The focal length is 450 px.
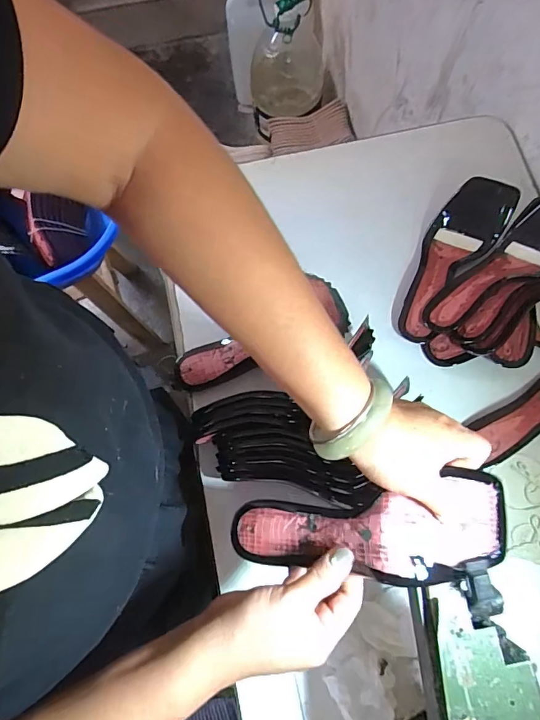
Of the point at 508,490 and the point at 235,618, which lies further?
the point at 508,490

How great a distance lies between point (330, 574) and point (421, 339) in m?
0.326

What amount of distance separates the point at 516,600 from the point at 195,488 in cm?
36.6

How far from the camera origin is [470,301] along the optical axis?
1.757 feet

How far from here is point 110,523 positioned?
27.3cm

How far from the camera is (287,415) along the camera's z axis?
496 mm

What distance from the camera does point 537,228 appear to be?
54.6cm

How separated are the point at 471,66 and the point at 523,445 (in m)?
0.617

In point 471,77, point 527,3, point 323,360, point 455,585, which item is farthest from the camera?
point 471,77

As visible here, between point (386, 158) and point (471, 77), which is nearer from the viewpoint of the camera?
point (386, 158)

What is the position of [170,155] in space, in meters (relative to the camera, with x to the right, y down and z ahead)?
(-0.053, -0.108, 0.236)

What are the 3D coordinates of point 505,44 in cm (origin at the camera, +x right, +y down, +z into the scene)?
(33.7, -45.1, 63.7)

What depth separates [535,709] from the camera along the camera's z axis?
308mm

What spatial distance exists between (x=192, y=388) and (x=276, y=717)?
36.3cm

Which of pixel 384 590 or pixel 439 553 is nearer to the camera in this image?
pixel 439 553

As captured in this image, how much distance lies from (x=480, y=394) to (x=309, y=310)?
1.166 feet

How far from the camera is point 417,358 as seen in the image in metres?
0.558

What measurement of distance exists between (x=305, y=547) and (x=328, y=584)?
0.042m

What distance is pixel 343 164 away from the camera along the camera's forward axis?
25.37 inches

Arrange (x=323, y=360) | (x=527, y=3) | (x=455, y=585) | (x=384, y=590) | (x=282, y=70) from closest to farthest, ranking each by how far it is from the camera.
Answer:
(x=323, y=360) → (x=455, y=585) → (x=384, y=590) → (x=527, y=3) → (x=282, y=70)

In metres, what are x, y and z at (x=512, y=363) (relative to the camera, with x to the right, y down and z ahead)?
(0.288, 0.004, 0.530)

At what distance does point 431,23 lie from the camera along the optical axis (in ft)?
2.671

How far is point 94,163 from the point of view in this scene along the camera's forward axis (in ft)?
0.747
